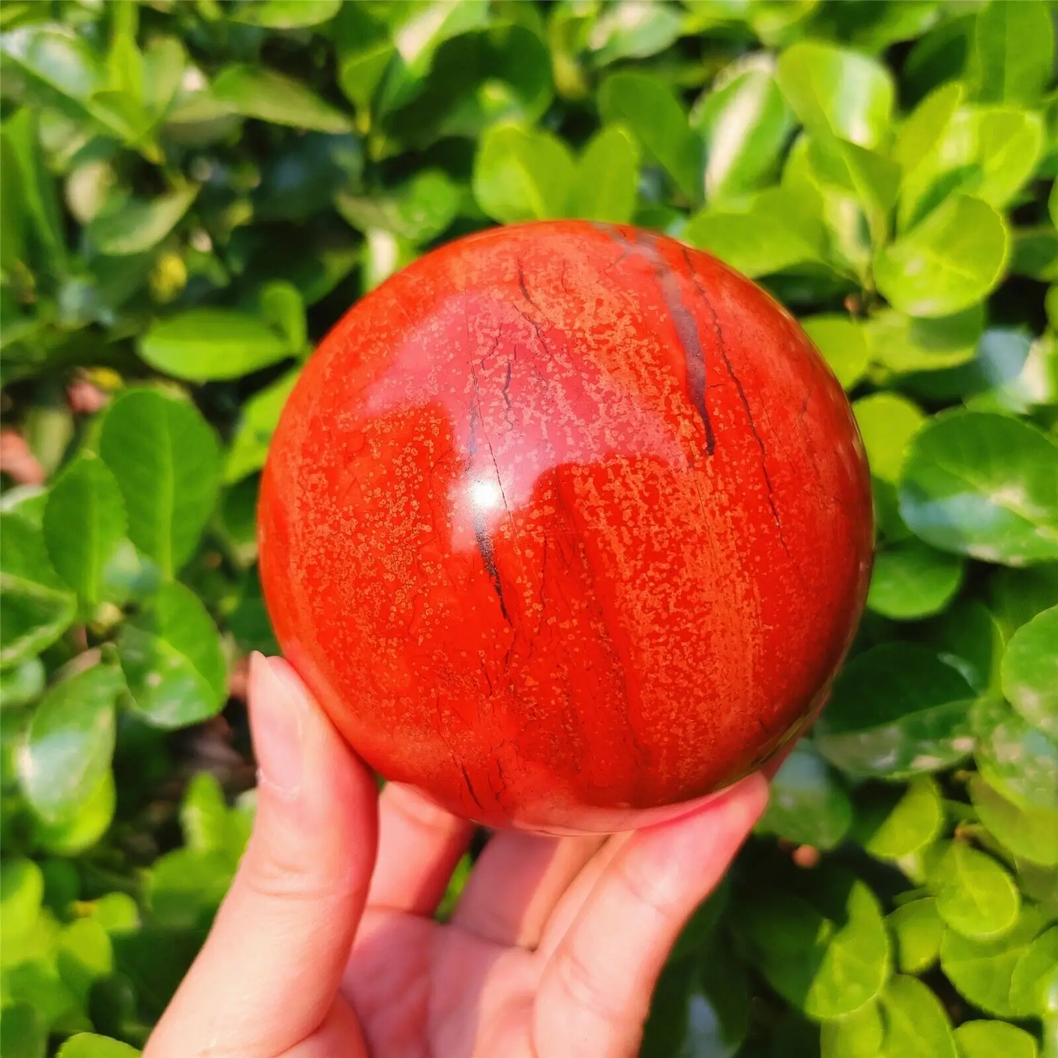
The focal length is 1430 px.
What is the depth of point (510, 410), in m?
0.194
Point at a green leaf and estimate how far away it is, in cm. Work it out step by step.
Location: (161, 472)
Edge pixels: (144, 389), (180, 565)
Apparent span = sqrt((180 - 144)^2 + (565 - 389)^2) = 180 px
Actual span: about 3.2 cm
Distance = focal length * actual span / apparent span = 1430 * 3.2 / 180 = 25.4 cm
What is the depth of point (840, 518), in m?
0.204
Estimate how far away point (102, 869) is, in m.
0.298
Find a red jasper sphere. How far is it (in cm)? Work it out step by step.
Location: (569, 526)
Edge pixels: (264, 534), (869, 522)
Apparent span = sqrt((869 - 264)^2 + (534 - 522)^2) = 605 px
Actual span: about 8.4 cm
Distance = focal length * actual span / apparent span = 1430 * 8.4 / 605 = 19.9 cm
